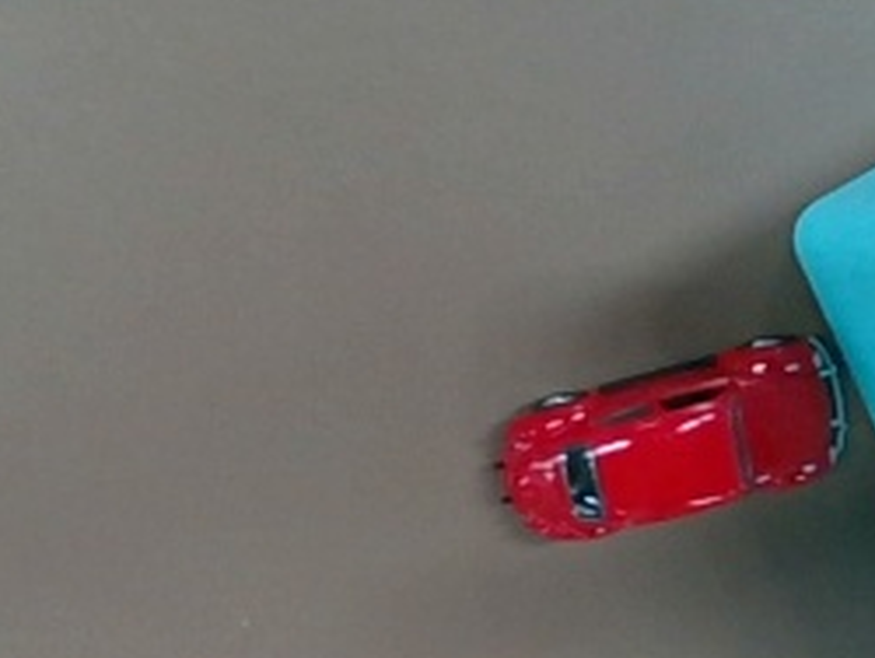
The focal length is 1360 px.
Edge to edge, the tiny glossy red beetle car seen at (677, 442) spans 4.5cm.
